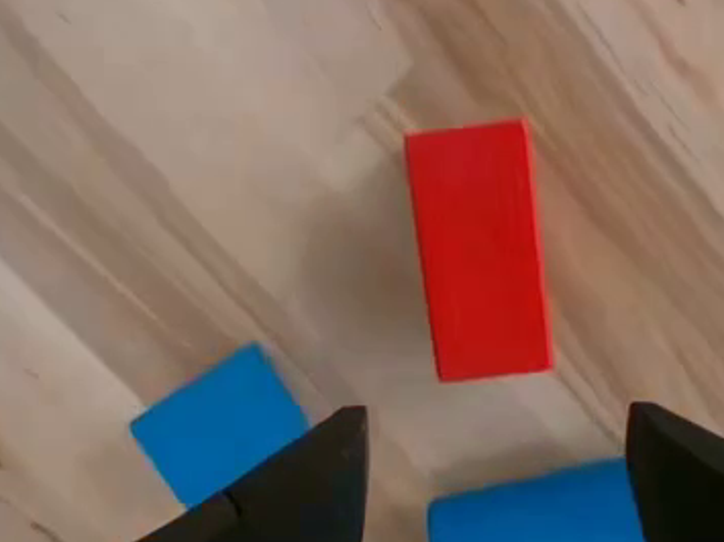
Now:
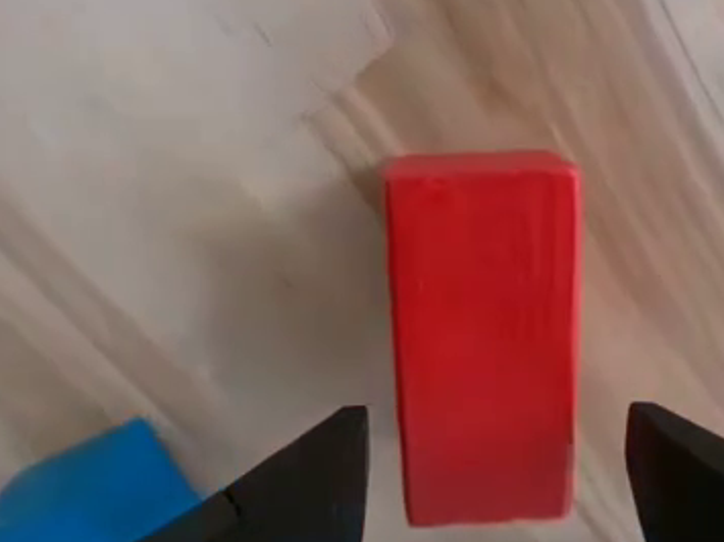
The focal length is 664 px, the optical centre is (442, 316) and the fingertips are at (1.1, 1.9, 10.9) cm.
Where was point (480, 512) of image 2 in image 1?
[489, 369]
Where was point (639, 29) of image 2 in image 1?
[575, 38]
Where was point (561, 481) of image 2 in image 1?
[545, 345]
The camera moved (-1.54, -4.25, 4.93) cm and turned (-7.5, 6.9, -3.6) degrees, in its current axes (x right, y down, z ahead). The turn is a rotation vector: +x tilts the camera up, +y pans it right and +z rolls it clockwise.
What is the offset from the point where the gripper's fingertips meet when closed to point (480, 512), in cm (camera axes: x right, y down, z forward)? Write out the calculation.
Match in image 1: (489, 369)
Lens distortion: small
With the camera's turn undone = (489, 369) rotated by (7.5, -6.9, 3.6) degrees = (408, 282)
Shift in y = 282 - 512 = -230 px
Pixels from centre = 282 - 316 = -34 px
Depth = (focal length × move down - pixels from centre × move ahead) / shift = (664 × (-4.25) - (-34) × 4.93) / (-230) = (-2822 - (-167.62)) / (-230) = -2654.38 / (-230) = 11.5 cm
Right of the camera = (x - centre x) × depth / focal length = (480 - 442) × 11.5 / 664 = 0.7 cm
Down from the camera = (y - centre y) × depth / focal length = (512 - 316) × 11.5 / 664 = 3.4 cm
Offset = (right, down, depth) - fingertips = (0.7, 3.4, 11.5) - (1.1, 1.9, 10.9) = (-0.4, 1.5, 0.6) cm
Between the fingers? maybe
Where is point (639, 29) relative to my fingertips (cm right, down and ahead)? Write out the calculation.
Match in image 1: (575, 38)
Lens distortion: small
With the camera's turn undone = (575, 38) rotated by (7.5, -6.9, 3.6) degrees = (520, -57)
Shift in x = 520 - 639 = -119 px
Pixels from centre = 520 - 442 = 78 px
Depth = (focal length × move right - pixels from centre × move ahead) / shift = (664 × (-1.54) - 78 × 4.93) / (-119) = (-1022.56 - 384.54) / (-119) = -1407.1 / (-119) = 11.8 cm
Right of the camera = (x - centre x) × depth / focal length = (639 - 442) × 11.8 / 664 = 3.5 cm
Down from the camera = (y - centre y) × depth / focal length = (29 - 316) × 11.8 / 664 = -5.1 cm
Offset = (right, down, depth) - fingertips = (3.5, -5.1, 11.8) - (1.1, 1.9, 10.9) = (2.4, -7.0, 0.9) cm
Between the fingers? no
